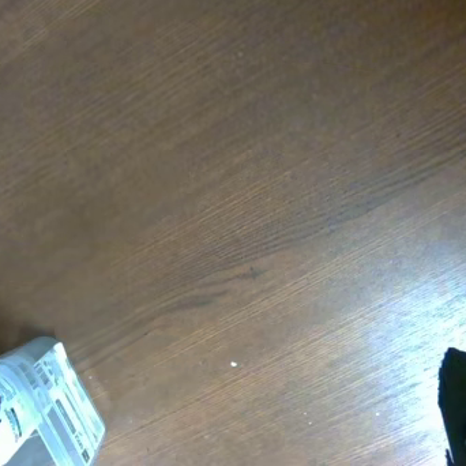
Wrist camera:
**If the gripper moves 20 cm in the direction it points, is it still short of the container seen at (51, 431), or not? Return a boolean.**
False

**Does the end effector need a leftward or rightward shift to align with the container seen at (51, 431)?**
Left

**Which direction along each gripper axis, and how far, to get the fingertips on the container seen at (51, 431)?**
Left: 10.4 cm, down: 20.1 cm, forward: 15.3 cm

